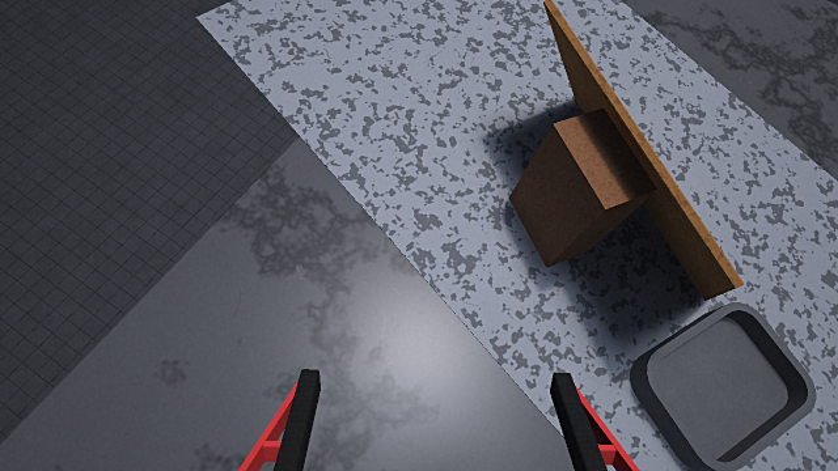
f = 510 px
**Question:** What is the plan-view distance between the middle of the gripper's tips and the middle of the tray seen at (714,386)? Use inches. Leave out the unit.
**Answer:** 7.0

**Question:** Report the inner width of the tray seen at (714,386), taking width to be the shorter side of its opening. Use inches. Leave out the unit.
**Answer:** 2.3

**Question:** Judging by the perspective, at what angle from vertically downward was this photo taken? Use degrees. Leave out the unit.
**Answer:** 25

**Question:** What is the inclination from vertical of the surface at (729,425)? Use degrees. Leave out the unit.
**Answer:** 90

